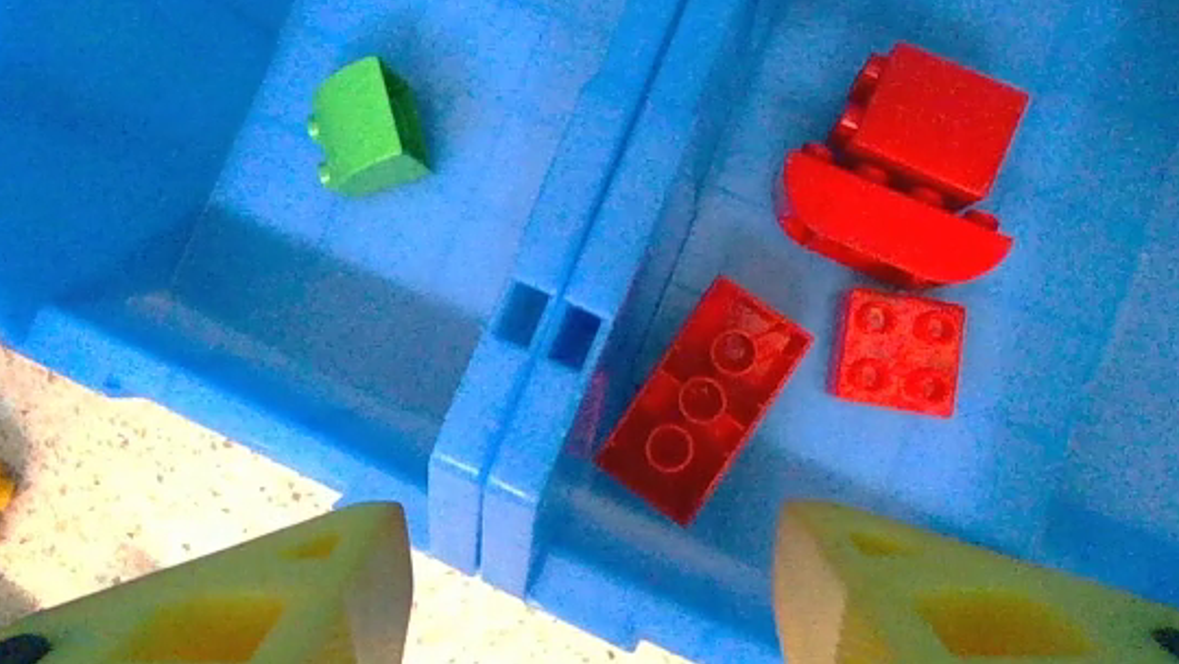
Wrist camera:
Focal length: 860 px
Question: The red lego @ (736, 350) less wide than 0.6 in? Yes or no?
Answer: no

